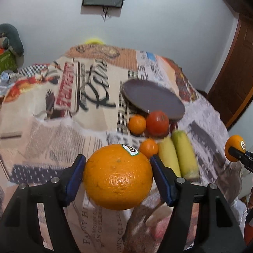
distance camera to the tabletop at (44, 140): 18.5 centimetres
the spot at (48, 83) observed depth: 25.2 centimetres
more distant of the spot at (77, 30) / the tomato at (157, 122): the spot at (77, 30)
